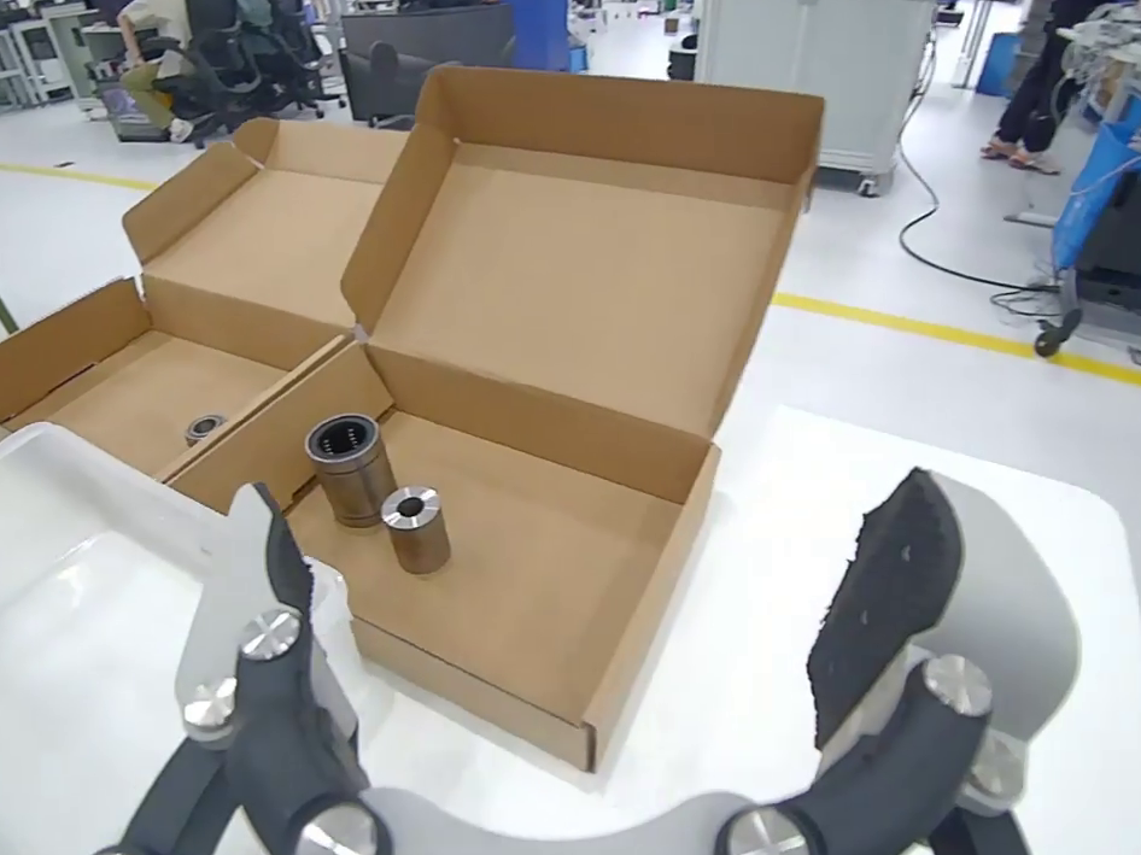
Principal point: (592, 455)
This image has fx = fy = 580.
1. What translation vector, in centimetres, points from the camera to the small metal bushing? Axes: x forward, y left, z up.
37.3, 10.5, -4.7
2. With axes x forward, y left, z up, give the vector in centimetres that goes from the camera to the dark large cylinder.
39.2, 15.7, -1.2
